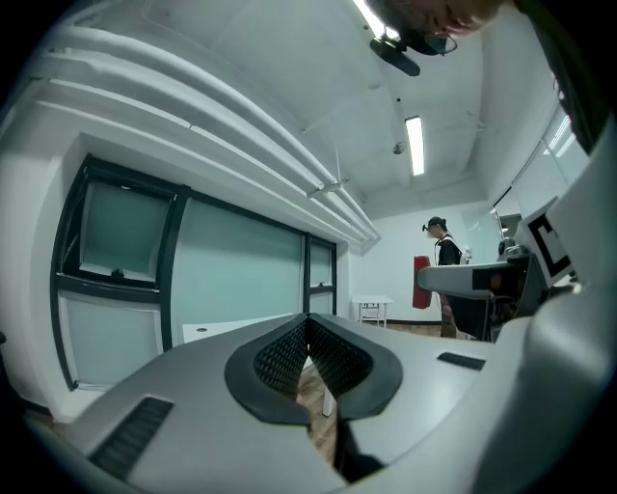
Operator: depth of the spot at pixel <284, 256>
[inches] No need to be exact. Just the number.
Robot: 76
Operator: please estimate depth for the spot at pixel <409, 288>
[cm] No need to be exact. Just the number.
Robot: 278
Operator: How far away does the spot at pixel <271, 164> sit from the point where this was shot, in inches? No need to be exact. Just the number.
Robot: 43
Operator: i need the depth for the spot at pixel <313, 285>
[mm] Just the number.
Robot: 2382
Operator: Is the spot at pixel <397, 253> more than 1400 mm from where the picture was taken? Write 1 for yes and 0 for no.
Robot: 1
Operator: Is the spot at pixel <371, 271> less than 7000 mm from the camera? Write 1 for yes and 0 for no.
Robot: 1
